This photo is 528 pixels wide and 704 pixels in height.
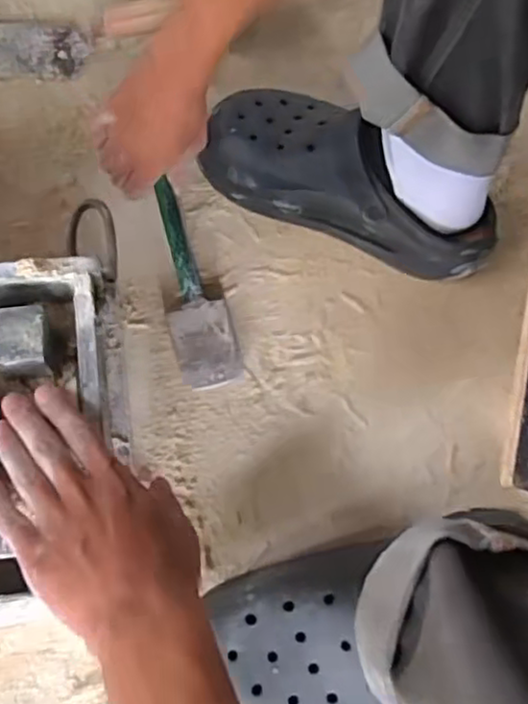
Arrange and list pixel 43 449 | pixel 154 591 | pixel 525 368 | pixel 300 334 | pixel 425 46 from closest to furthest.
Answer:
pixel 154 591 < pixel 43 449 < pixel 425 46 < pixel 525 368 < pixel 300 334

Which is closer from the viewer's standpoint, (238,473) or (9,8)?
(238,473)

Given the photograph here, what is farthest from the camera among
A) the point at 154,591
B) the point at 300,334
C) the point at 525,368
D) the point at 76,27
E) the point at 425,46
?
the point at 76,27

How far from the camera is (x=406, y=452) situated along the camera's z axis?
598mm

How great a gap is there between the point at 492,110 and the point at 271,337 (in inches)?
9.83

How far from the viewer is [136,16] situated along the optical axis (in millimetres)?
604

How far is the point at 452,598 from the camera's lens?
1.177 feet

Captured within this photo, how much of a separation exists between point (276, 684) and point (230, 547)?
0.106m

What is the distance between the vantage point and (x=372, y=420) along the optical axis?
1.970 ft

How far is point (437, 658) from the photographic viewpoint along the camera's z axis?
13.85 inches

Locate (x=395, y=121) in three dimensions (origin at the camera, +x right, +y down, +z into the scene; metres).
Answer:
(0.095, -0.173, 0.501)

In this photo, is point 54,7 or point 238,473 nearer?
point 238,473

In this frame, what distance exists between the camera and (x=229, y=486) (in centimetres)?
57.4

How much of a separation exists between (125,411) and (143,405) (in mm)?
23

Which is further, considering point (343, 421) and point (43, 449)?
point (343, 421)

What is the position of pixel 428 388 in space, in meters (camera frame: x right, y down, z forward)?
(0.135, 0.026, 0.612)

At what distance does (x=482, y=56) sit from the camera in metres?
0.479

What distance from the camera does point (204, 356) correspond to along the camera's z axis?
0.577 metres

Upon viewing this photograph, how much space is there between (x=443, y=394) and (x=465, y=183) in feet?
0.582

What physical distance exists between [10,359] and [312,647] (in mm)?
277

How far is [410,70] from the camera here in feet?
1.563

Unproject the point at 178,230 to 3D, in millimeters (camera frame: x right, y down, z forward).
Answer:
(-78, -111, 589)

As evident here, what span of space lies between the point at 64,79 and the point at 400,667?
57.4cm
